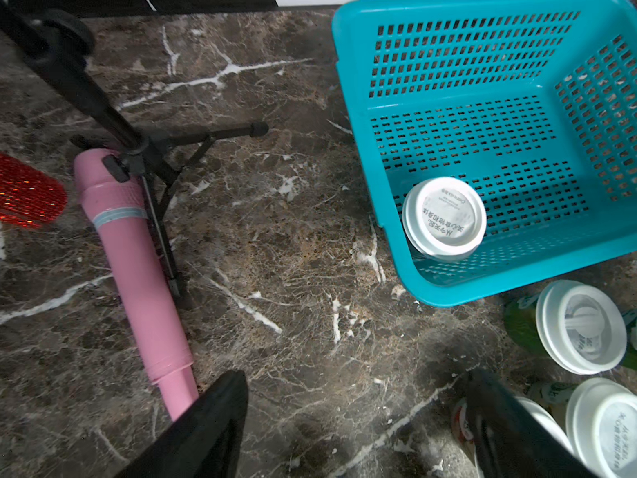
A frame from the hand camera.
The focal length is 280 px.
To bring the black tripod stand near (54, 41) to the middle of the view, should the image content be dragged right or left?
Right
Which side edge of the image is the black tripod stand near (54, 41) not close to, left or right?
Right
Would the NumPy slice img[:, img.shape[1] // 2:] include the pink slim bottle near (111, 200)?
No
